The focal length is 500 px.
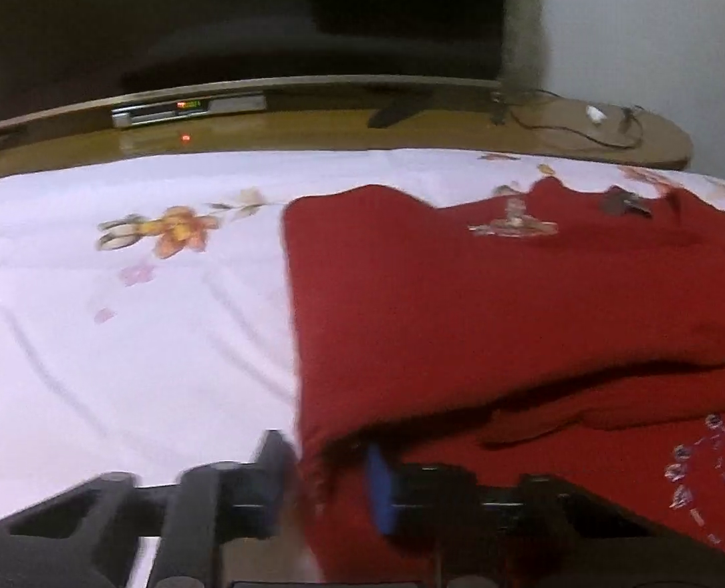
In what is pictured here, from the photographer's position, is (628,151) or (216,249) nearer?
(216,249)

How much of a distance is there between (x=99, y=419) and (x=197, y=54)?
730 millimetres

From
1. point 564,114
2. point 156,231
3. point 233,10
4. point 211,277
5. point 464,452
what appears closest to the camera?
point 464,452

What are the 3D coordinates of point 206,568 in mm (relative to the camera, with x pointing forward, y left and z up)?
(62, 22, -40)

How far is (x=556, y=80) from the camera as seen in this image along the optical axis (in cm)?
101.8

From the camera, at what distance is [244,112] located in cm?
81.3

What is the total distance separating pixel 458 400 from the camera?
0.149m

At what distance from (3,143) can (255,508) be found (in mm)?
1093

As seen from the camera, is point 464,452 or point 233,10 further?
point 233,10

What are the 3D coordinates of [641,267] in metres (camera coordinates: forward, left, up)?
(0.219, -0.138, 0.015)

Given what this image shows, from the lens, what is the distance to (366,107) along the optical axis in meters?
0.820

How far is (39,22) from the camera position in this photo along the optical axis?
0.630 metres

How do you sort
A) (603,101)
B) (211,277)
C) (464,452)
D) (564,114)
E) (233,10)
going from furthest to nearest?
(603,101)
(564,114)
(233,10)
(211,277)
(464,452)

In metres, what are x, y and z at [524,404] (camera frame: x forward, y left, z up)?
(0.161, -0.056, -0.037)

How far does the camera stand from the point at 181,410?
17.4 cm

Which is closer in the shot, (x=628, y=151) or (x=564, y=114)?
(x=628, y=151)

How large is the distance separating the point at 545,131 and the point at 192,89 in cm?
59.4

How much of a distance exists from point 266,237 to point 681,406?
22.6 cm

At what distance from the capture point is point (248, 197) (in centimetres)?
32.2

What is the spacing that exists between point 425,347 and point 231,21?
0.733 meters

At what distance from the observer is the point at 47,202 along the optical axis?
320 mm

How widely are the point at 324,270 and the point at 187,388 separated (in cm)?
7.5

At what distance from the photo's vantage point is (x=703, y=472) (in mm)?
147
